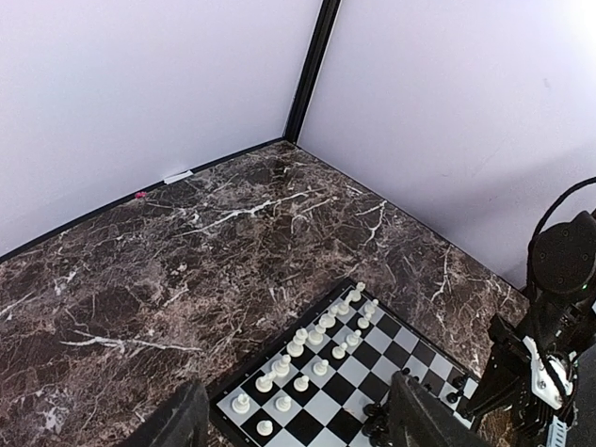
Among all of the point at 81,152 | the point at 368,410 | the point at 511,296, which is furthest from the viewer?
the point at 511,296

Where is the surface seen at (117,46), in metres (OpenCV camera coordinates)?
(-0.248, -0.245, 0.352)

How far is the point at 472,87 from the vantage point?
55.7cm

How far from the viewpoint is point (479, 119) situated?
576 mm

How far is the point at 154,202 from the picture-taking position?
0.502 metres

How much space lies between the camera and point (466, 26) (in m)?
0.509

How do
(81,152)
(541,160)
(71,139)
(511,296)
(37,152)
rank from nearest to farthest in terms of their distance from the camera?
(37,152), (71,139), (81,152), (541,160), (511,296)

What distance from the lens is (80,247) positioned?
0.390m

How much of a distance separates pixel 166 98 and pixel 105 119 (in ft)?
0.370

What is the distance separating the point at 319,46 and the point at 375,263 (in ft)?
1.724

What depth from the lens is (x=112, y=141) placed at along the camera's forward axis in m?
0.440

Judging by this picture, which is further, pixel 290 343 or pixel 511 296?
pixel 511 296

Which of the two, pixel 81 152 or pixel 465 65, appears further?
pixel 465 65

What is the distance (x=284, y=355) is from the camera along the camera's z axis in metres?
0.337

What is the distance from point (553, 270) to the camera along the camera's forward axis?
0.647 feet

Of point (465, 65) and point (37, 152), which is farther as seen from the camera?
point (465, 65)

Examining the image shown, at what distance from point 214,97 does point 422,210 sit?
53.1 cm

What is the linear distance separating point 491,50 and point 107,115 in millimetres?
700

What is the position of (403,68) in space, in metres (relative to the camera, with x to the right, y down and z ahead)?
(0.233, -0.340, 0.630)

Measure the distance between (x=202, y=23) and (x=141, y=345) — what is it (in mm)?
482

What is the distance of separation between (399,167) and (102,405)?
2.383 ft

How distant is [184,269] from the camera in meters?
0.420

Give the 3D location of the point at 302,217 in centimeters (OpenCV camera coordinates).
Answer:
(0.8, -1.0, 57.5)
